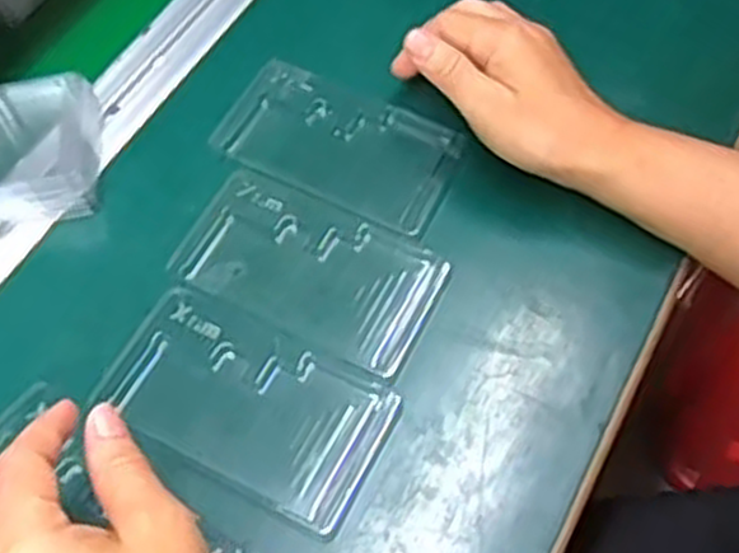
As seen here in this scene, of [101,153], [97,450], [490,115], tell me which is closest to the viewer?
[97,450]

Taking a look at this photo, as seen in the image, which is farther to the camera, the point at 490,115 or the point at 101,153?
the point at 101,153

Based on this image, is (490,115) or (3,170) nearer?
(490,115)

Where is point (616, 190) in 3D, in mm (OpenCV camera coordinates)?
(122, -43, 485)

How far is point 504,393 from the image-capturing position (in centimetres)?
47.9

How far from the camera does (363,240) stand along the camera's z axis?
1.688 feet

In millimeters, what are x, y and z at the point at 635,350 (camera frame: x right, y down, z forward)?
(130, 35, 487)

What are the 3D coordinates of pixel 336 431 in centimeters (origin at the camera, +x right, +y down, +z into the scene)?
(-1.4, 7.0, 47.2)

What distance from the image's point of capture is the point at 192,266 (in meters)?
0.506

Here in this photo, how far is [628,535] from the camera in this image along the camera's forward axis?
576mm

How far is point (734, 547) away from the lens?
0.550m

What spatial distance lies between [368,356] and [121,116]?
21.0cm

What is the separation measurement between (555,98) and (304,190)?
141mm

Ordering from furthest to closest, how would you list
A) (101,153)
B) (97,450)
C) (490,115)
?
(101,153) → (490,115) → (97,450)

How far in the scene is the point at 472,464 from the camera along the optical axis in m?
0.464

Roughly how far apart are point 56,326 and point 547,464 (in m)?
0.244

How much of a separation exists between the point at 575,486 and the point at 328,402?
0.119 metres

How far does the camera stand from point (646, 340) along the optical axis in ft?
1.599

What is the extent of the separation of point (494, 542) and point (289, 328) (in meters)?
0.136

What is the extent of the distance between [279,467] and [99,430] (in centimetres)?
9.7

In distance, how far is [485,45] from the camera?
1.628ft

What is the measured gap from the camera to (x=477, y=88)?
0.488 m

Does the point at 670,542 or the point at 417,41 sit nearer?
the point at 417,41
